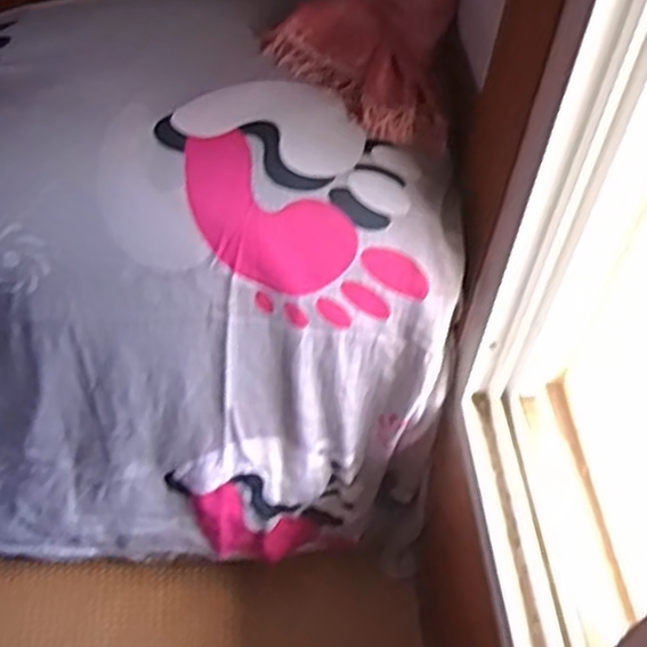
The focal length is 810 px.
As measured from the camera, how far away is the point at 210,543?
1.28 m

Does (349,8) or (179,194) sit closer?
(179,194)

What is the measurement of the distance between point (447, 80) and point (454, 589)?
0.79 meters

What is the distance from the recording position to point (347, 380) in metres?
1.11

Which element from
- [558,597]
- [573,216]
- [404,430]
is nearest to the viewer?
[573,216]

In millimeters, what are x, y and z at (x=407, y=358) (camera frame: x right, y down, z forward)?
(108, 39, 1084)

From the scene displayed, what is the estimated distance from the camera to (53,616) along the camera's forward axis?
1335 millimetres

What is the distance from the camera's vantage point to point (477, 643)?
1.36 m

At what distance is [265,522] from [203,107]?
0.64 meters

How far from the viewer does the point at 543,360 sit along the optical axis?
1139 millimetres

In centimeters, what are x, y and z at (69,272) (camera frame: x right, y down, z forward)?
(-31.4, -6.6, 98.2)

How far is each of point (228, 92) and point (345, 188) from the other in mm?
201

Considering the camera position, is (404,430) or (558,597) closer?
(558,597)

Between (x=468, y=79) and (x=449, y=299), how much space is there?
1.008ft

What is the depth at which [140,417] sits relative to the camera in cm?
113.9

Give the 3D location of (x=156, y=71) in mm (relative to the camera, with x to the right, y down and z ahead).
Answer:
(-219, -331, 1009)

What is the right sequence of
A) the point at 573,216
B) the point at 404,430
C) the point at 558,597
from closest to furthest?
the point at 573,216
the point at 558,597
the point at 404,430

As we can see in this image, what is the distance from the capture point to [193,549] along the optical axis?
4.246 feet

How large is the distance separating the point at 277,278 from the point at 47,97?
389 millimetres

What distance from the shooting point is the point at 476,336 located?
3.547 ft

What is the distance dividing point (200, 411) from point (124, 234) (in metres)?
0.29

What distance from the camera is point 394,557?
1.40 metres
